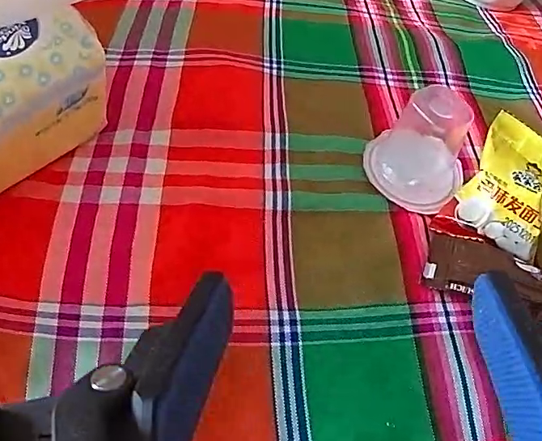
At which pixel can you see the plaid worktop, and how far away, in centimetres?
(229, 80), 23.7 cm
